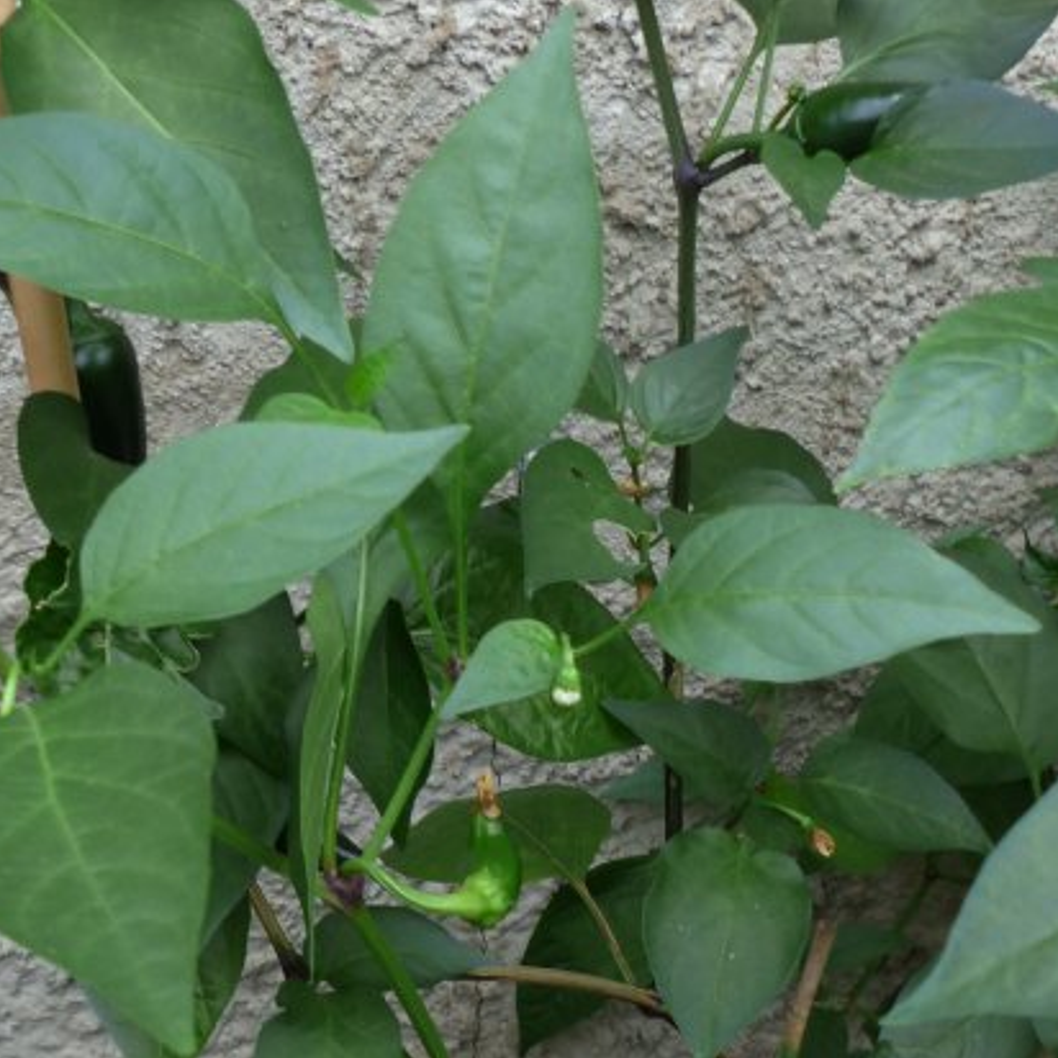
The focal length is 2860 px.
Roughly how long would you say the broad green leaf located at 494,273 is? 11.5 cm.
Planning a pinch grasp on the broad green leaf located at 494,273: how wide is it? 5.1 cm.
